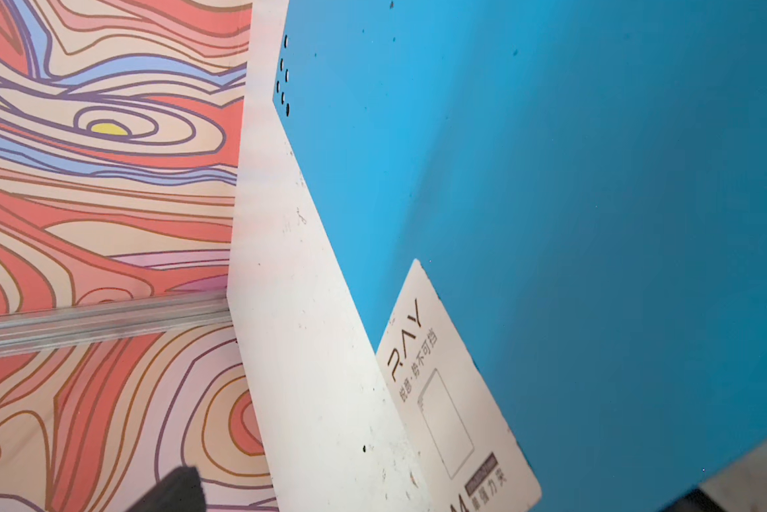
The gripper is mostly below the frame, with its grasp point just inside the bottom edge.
| remaining end effector advance to the white label @ (455, 403) | 5 centimetres |
| required lateral move for the white label @ (455, 403) | right |
